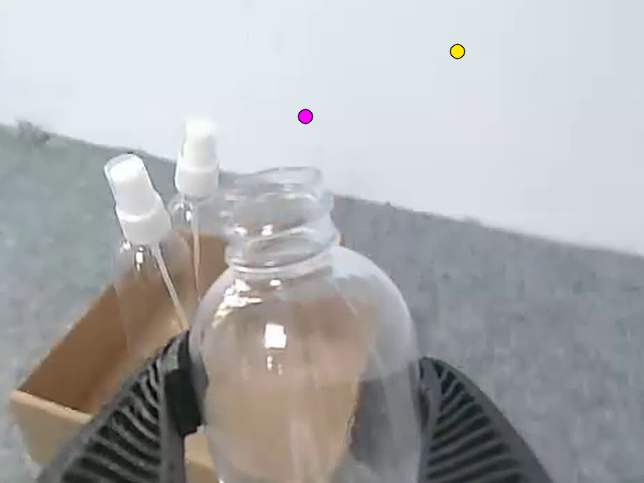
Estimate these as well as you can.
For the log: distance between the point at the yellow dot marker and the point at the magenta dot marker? Around 13.6 centimetres.
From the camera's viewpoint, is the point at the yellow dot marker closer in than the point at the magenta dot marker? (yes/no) Yes
